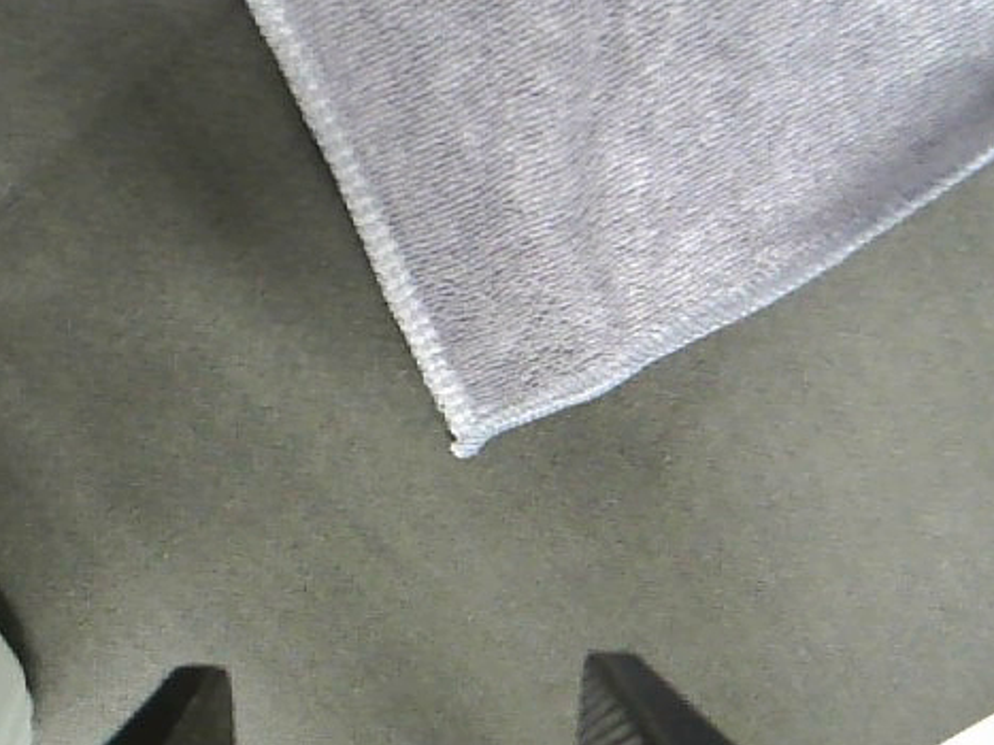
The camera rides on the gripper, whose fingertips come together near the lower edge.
Would moving the gripper 200 mm in its pointing direction leave it still before the towel located at x=582, y=177? Reply YES or NO.
NO.
in gripper frame, up/down to the towel located at x=582, y=177? I need it in millimeters.
Up by 50 mm.
Which way to the towel located at x=582, y=177 from the tool tip, left or right?
Right.
